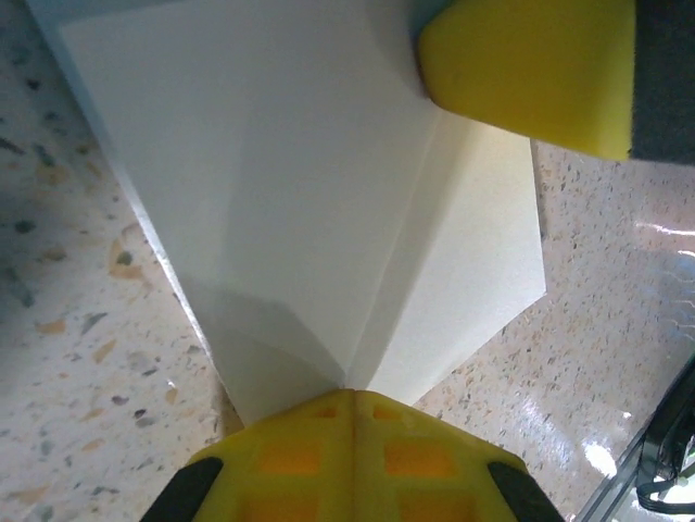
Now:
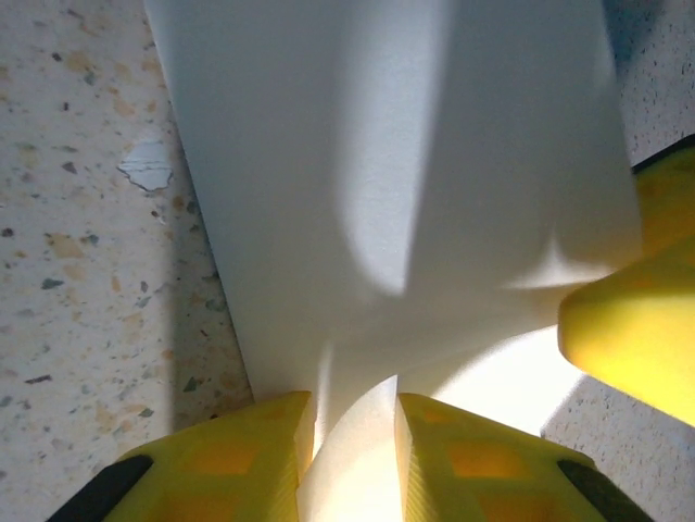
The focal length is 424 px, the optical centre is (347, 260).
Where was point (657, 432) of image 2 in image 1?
[630, 283]
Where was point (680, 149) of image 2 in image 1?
moved
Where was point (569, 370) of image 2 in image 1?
[525, 187]
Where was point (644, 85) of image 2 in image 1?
out of view
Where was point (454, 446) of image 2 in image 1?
on the gripper
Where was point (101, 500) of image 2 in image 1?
on the gripper
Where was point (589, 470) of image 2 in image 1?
on the gripper
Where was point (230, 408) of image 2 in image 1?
on the gripper
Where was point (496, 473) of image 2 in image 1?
on the gripper
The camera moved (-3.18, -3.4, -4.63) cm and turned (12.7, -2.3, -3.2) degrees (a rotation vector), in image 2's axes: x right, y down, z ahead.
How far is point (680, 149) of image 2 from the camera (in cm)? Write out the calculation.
Same point in image 1: it moved, so can't triangulate
Depth by eye: about 11.5 cm
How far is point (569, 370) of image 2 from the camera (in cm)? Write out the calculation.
Same point in image 1: (525, 187)
Lens distortion: small
Without the rotation = (525, 187) rotated by (-12.7, 2.3, 3.2) degrees = (545, 292)
Parallax in y = 292 - 370 = -78 px
Pixels from centre = 292 - 260 = 32 px
Depth = (focal length * move down - pixels from centre * move ahead) / parallax = (424 * (-3.4) - 32 * (-4.63)) / (-78) = (-1441.6 - (-148.16)) / (-78) = -1293.44 / (-78) = 16.6 cm
